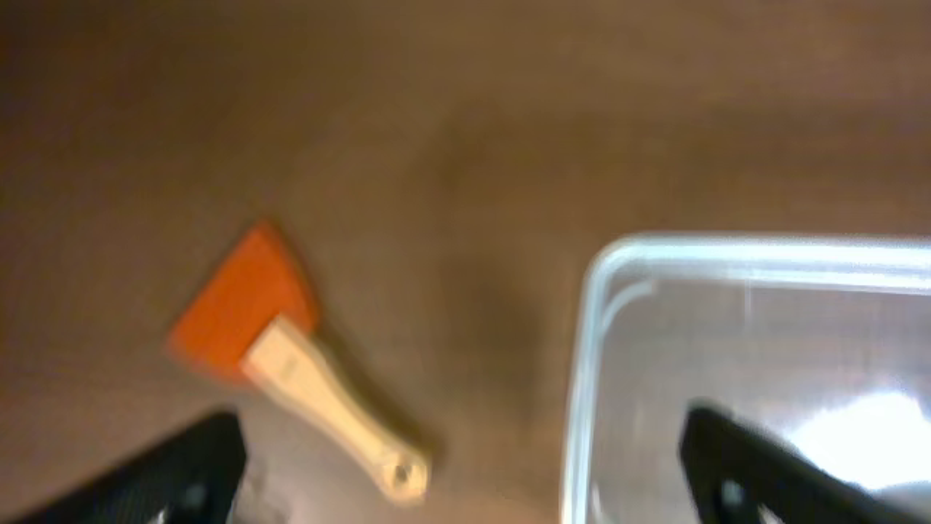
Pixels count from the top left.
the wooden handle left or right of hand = left
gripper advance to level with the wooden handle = 15.1 cm
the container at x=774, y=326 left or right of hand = right
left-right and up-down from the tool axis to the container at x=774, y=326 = right: 16.9 cm / down: 7.2 cm
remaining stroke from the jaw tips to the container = 14.4 cm
